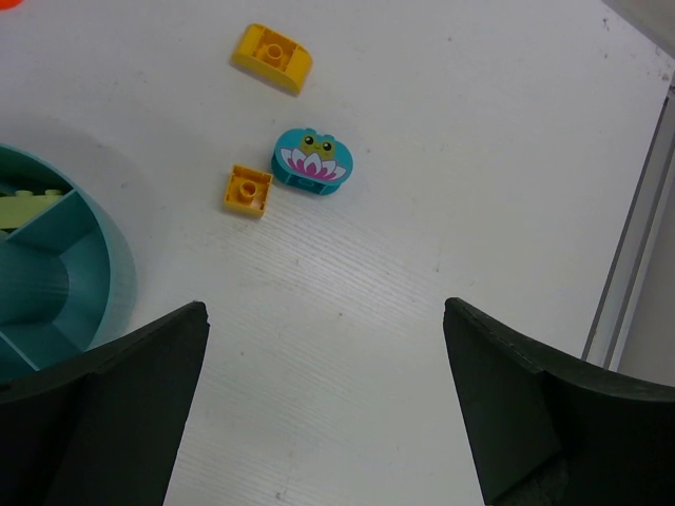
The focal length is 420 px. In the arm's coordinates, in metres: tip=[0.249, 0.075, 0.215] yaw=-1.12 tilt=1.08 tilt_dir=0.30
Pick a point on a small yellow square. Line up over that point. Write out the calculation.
Small yellow square: pixel (248, 191)
Where the gripper would land: (268, 323)
Offset right in the image ≈ -0.020 m
Offset up in the image ≈ 0.102 m
Image right, in the arm's axes = (cos(yaw), sin(yaw)) = (cos(-1.12), sin(-1.12)) = (0.436, -0.900)
Image up, in the arm's axes = (-sin(yaw), cos(yaw)) = (0.900, 0.436)
Move = offset right × image right + offset up × image up = -0.020 × (0.436, -0.900) + 0.102 × (0.900, 0.436) = (0.083, 0.062) m
New position = tip + move = (0.249, 0.075) + (0.083, 0.062) = (0.332, 0.137) m
Distance to move = √(0.083² + 0.062²) = 0.104 m
Lined up to begin with (within 0.02 m)? 0.104 ≥ 0.02, so no
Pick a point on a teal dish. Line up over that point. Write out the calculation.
Teal dish: pixel (75, 285)
Where the gripper would land: (268, 323)
Offset right in the image ≈ -0.135 m
Offset up in the image ≈ 0.026 m
Image right, in the arm's axes = (cos(yaw), sin(yaw)) = (cos(-1.12), sin(-1.12)) = (0.436, -0.900)
Image up, in the arm's axes = (-sin(yaw), cos(yaw)) = (0.900, 0.436)
Move = offset right × image right + offset up × image up = -0.135 × (0.436, -0.900) + 0.026 × (0.900, 0.436) = (-0.035, 0.133) m
New position = tip + move = (0.249, 0.075) + (-0.035, 0.133) = (0.214, 0.208) m
Distance to move = √((-0.035)² + 0.133²) = 0.138 m
Lined up to begin with (within 0.02 m)? 0.138 ≥ 0.02, so no
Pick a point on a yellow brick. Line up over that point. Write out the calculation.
Yellow brick: pixel (273, 57)
Where the gripper would land: (268, 323)
Offset right in the image ≈ -0.005 m
Offset up in the image ≈ 0.213 m
Image right, in the arm's axes = (cos(yaw), sin(yaw)) = (cos(-1.12), sin(-1.12)) = (0.436, -0.900)
Image up, in the arm's axes = (-sin(yaw), cos(yaw)) = (0.900, 0.436)
Move = offset right × image right + offset up × image up = -0.005 × (0.436, -0.900) + 0.213 × (0.900, 0.436) = (0.190, 0.097) m
New position = tip + move = (0.249, 0.075) + (0.190, 0.097) = (0.439, 0.172) m
Distance to move = √(0.190² + 0.097²) = 0.213 m
Lined up to begin with (within 0.02 m)? 0.213 ≥ 0.02, so no
